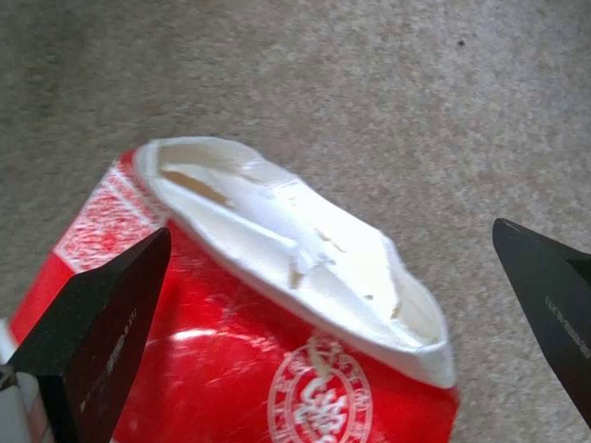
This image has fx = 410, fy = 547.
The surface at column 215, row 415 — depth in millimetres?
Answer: I'd estimate 137mm.
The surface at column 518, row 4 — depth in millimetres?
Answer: I'd estimate 217mm.
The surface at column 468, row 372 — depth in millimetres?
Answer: I'd estimate 173mm.
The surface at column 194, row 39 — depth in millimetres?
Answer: I'd estimate 191mm.
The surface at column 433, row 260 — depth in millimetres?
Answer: I'd estimate 182mm.
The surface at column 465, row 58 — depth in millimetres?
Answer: I'd estimate 206mm.
